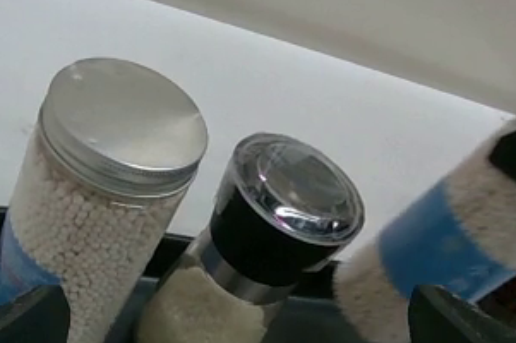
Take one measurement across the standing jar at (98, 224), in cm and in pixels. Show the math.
Physical size ~ 5.5 cm
Opposite edges: (18, 181), (151, 254)
Size in the image = sqrt((151 - 18)**2 + (254 - 181)**2) = 152 px
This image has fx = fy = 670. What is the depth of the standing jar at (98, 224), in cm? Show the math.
Distance = focal length * physical size / size in the image = 670 * 5.5 / 152 = 24.2 cm
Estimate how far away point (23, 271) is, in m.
0.25
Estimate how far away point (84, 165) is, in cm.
21.4
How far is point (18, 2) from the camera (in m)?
0.51
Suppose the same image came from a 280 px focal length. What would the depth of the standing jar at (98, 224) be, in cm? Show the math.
Distance = focal length * physical size / size in the image = 280 * 5.5 / 152 = 10.1 cm
